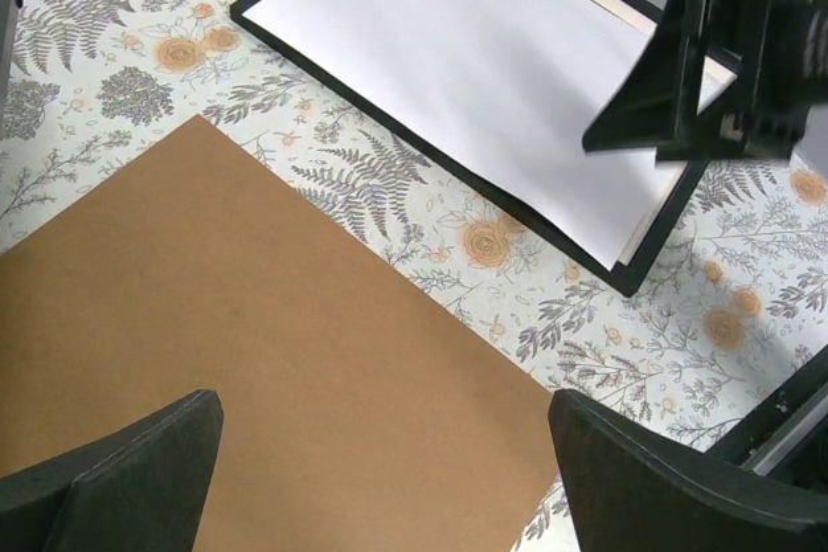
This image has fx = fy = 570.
Q1. How far am I from the brown board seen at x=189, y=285, measured at the fingertips? Report lengths in cm. A rough figure will do.
A1. 31 cm

